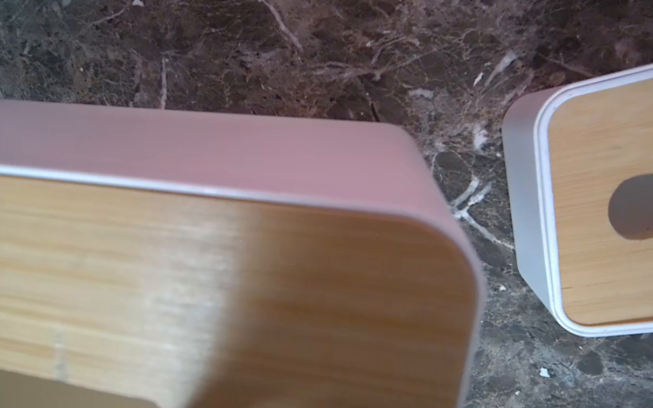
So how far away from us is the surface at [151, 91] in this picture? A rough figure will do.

approximately 28 cm

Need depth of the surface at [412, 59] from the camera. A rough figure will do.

approximately 24 cm

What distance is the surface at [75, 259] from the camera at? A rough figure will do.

approximately 7 cm

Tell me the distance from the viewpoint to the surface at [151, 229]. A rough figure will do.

approximately 7 cm

